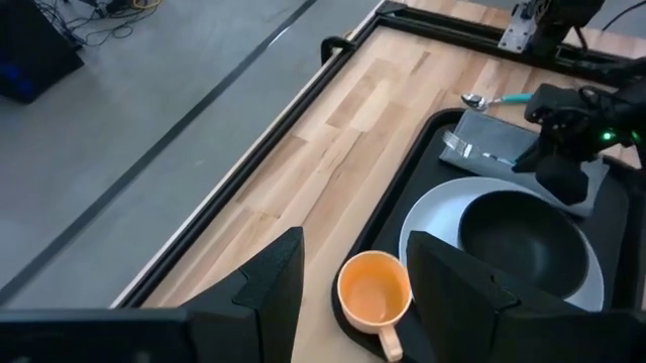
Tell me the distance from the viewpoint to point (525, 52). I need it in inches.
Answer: ~27.0 in
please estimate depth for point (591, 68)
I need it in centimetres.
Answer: ~63.8 cm
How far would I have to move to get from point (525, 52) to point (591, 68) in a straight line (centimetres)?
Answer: ~12.3 cm
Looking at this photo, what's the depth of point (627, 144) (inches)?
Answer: ~15.2 in
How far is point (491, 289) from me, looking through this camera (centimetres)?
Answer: ~6.5 cm
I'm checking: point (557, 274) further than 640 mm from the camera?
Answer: no
